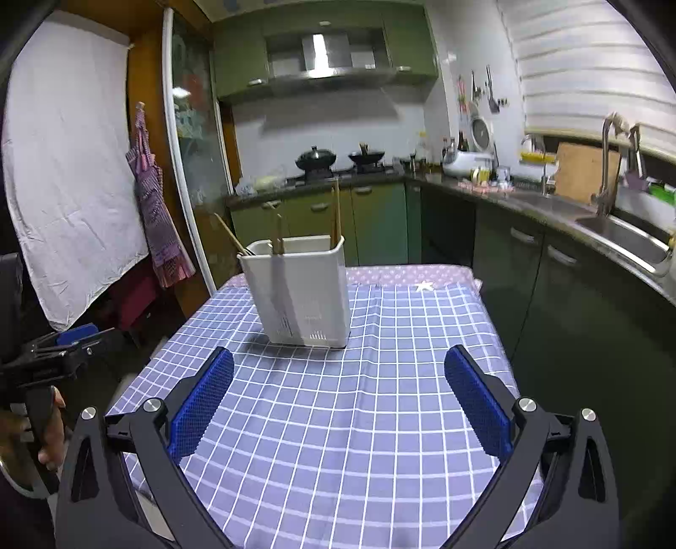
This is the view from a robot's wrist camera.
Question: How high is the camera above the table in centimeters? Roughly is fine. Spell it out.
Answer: twenty-seven centimetres

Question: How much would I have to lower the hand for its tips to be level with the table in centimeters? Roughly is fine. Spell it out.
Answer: eighteen centimetres

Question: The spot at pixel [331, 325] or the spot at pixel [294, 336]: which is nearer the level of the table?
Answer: the spot at pixel [294, 336]

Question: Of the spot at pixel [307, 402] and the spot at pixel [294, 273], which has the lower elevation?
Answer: the spot at pixel [307, 402]

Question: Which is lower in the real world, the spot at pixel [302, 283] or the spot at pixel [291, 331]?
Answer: the spot at pixel [291, 331]

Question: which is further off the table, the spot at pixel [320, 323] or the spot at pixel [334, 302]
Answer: the spot at pixel [334, 302]

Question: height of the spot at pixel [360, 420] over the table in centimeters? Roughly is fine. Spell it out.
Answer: zero centimetres

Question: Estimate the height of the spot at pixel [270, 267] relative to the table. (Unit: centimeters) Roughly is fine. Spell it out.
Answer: fourteen centimetres

